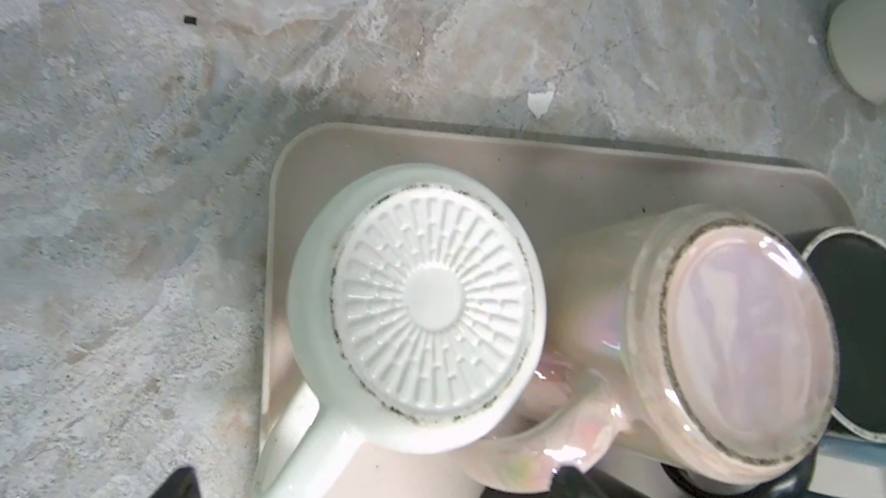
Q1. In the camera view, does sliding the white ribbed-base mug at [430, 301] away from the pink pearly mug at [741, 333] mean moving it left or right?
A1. Left

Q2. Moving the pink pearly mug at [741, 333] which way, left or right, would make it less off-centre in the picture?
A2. Left

